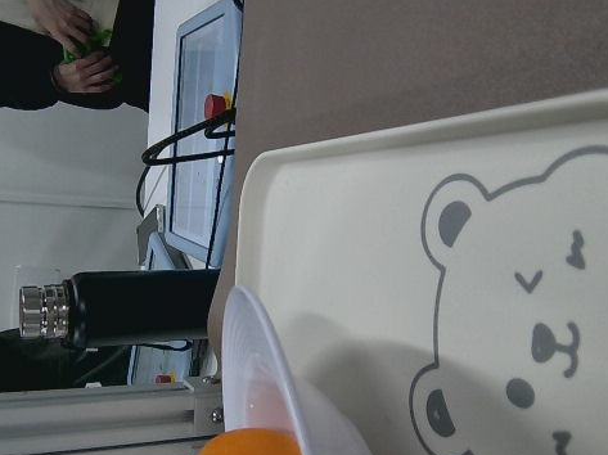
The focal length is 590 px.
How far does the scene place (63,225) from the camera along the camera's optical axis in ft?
7.107

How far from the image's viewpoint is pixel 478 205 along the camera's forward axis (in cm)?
20.7

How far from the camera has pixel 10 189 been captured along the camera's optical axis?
2070 millimetres

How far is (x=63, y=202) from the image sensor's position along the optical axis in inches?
85.15

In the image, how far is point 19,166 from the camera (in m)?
2.082

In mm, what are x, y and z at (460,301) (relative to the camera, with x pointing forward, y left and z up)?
(212, -55, -26)

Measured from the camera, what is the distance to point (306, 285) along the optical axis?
309 millimetres

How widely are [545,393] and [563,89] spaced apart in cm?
9.1

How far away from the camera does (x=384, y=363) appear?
248 mm

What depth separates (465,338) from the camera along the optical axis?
0.209m

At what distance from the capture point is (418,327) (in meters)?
0.231

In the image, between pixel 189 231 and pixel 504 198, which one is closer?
pixel 504 198

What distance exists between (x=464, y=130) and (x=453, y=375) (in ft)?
0.282

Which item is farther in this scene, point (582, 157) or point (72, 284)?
point (72, 284)

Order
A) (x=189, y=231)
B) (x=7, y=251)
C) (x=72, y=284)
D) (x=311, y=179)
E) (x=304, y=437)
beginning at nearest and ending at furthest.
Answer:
1. (x=304, y=437)
2. (x=311, y=179)
3. (x=72, y=284)
4. (x=189, y=231)
5. (x=7, y=251)

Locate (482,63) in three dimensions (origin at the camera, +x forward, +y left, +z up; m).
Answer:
(0.213, -0.062, 0.057)

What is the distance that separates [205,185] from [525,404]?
0.554 metres

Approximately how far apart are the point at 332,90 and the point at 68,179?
2073mm

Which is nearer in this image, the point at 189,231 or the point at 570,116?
the point at 570,116

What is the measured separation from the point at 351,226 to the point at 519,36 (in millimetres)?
110

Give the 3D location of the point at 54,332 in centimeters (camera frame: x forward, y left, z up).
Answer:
(51.9, 22.4, -9.4)

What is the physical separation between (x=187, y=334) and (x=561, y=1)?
0.474 meters

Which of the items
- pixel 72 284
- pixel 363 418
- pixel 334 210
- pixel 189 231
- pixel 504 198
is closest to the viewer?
pixel 504 198
